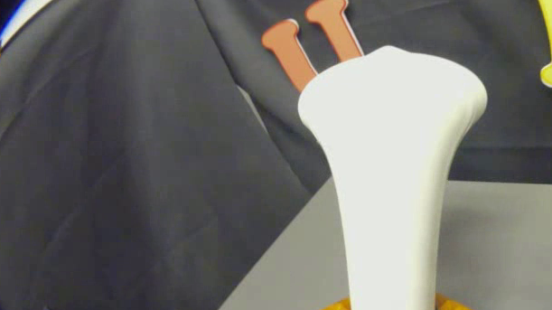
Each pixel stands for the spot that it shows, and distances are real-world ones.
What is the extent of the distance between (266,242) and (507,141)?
812mm

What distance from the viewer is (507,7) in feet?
1.026

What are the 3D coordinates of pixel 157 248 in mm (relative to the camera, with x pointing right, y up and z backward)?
(-387, -290, -780)

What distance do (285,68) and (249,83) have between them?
0.556ft

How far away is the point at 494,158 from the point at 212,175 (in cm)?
77.3

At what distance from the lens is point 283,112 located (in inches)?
34.35

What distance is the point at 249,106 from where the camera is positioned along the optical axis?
37.79 inches

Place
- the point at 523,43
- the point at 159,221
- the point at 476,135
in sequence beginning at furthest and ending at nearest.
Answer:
the point at 159,221, the point at 476,135, the point at 523,43

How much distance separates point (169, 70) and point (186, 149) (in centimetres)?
28.4

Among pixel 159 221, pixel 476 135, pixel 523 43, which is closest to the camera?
pixel 523 43

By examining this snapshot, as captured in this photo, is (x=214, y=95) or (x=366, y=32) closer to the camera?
(x=366, y=32)

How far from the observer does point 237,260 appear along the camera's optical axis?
903 millimetres

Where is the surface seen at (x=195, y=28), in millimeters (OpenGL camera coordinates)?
(-316, 463, -850)

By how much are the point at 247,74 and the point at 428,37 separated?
0.558 m

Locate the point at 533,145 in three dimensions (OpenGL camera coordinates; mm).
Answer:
(494, 37, -407)

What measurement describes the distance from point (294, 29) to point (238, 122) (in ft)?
1.278

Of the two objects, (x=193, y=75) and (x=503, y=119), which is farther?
(x=193, y=75)

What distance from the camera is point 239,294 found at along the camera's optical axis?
29.6 centimetres

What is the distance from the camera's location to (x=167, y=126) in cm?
82.8

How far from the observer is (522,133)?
414 mm

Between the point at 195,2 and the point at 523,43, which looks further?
the point at 195,2

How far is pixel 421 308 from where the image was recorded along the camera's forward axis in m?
0.089

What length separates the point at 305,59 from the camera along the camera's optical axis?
0.700 metres
